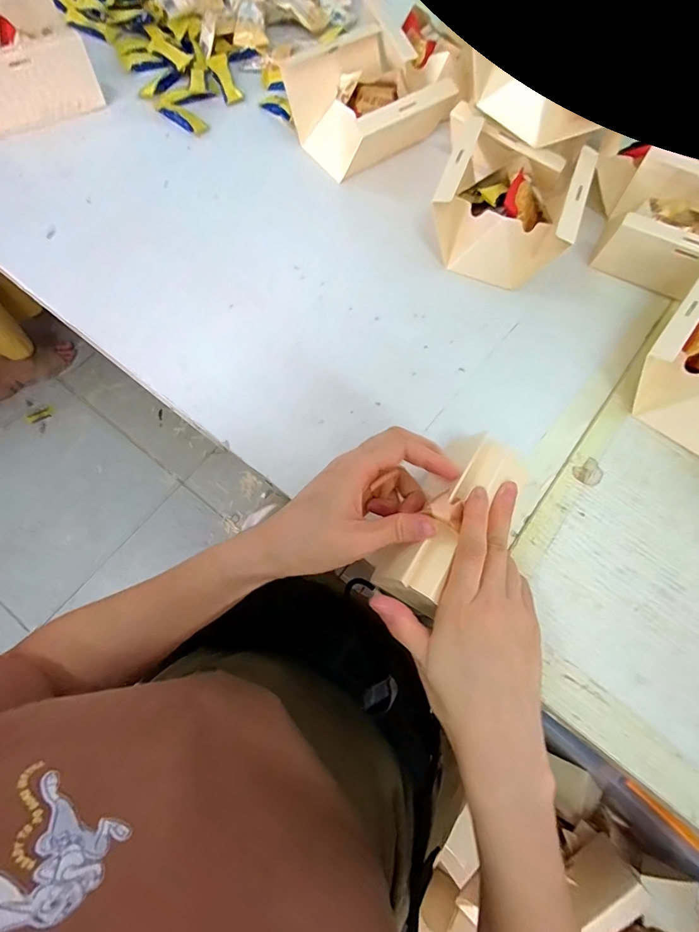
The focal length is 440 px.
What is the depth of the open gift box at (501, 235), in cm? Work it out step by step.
Edge pixels: (493, 124), (453, 272)
True size ≈ 15.4 cm
Apparent size = √((493 - 453)² + (272 - 124)²) = 153 px
Distance from the camera = focal length × true size / apparent size = 440 × 15.4 / 153 = 44.3 cm
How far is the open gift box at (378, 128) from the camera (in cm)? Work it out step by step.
Edge pixels: (295, 132), (453, 58)
True size ≈ 19.0 cm
Apparent size = √((453 - 295)² + (132 - 58)²) = 174 px
Distance from the camera = focal length × true size / apparent size = 440 × 19.0 / 174 = 48.0 cm
